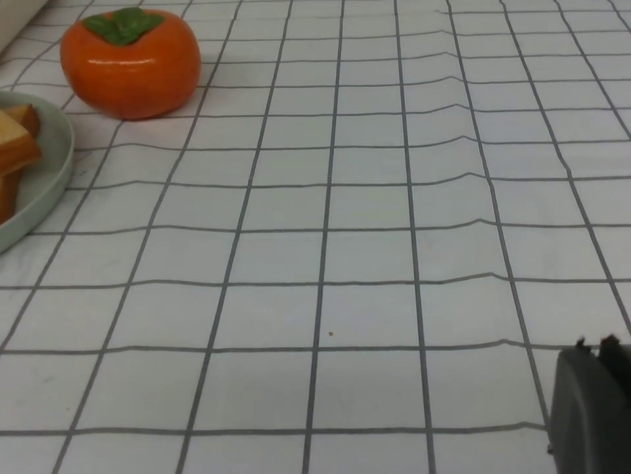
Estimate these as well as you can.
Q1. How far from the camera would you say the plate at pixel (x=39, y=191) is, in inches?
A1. Maybe 14.7 in.

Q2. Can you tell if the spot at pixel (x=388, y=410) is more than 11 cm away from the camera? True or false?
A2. true

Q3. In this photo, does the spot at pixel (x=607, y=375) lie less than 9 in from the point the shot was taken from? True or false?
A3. true

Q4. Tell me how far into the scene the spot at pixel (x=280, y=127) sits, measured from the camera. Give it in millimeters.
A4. It's roughly 413 mm from the lens.

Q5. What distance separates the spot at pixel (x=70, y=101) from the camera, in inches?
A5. The depth is 18.1 in.

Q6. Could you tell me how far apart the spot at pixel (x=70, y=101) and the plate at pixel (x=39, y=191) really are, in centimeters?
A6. 11.6 cm or so.

